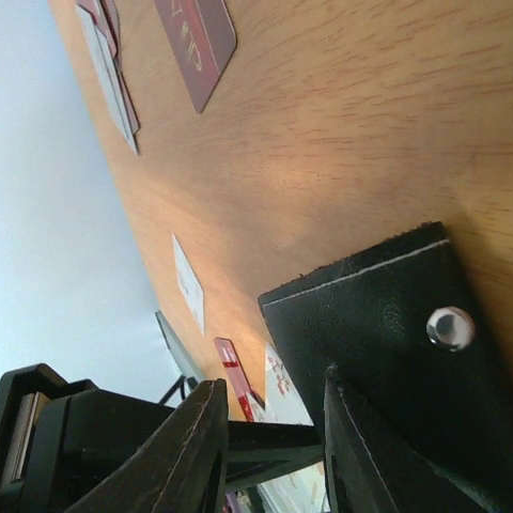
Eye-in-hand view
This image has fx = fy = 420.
(1) How far must the end effector travel sideways and vertically to aim directly at the card at (198, 26)? [cm] Use signs: + is right and up.
Solution: (-2.5, 7.9)
